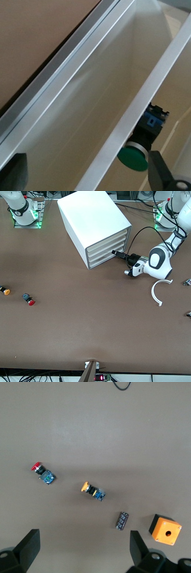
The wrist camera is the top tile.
Question: Where does the green-capped button at column 135, row 155 sit, left or right, with respect to the gripper?
Answer: right

Question: how far do I still have to push forward to be even with the green-capped button at column 135, row 155
Answer: 6 cm

